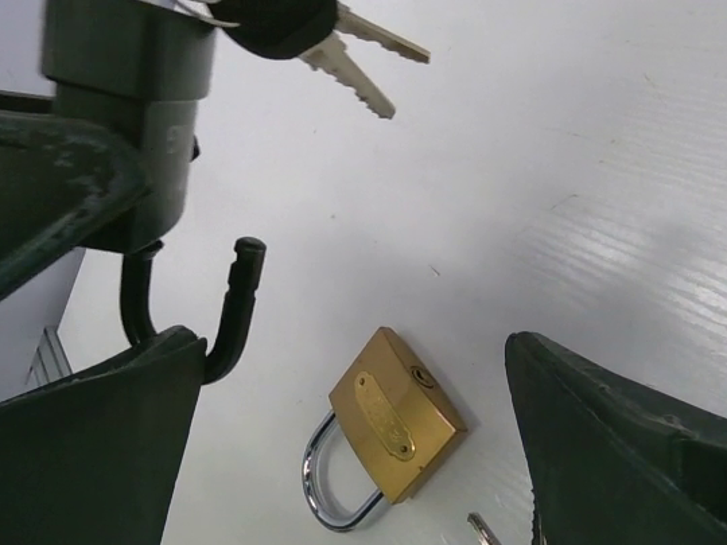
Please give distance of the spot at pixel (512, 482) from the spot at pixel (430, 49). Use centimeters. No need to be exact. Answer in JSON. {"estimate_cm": 23}
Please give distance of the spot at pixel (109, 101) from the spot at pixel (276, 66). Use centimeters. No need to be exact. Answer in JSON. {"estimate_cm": 35}
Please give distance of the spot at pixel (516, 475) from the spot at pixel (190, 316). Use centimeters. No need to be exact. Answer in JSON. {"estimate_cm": 30}
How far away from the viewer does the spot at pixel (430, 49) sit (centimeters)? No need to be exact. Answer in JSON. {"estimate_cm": 30}
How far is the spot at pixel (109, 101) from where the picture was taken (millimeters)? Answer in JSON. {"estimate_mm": 93}
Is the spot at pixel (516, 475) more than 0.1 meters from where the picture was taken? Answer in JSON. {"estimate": true}
